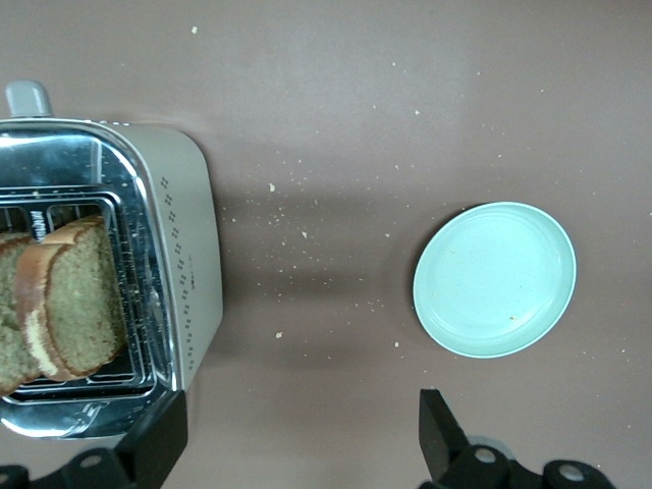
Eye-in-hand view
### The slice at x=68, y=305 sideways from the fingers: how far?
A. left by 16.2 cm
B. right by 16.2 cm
A. left by 16.2 cm

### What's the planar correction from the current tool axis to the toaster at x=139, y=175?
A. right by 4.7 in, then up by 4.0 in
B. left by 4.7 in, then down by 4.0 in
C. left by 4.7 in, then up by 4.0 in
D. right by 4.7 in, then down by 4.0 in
C. left by 4.7 in, then up by 4.0 in

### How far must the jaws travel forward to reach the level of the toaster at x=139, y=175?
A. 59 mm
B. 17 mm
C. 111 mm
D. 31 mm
C. 111 mm

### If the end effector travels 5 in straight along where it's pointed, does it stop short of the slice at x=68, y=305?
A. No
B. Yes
A. No

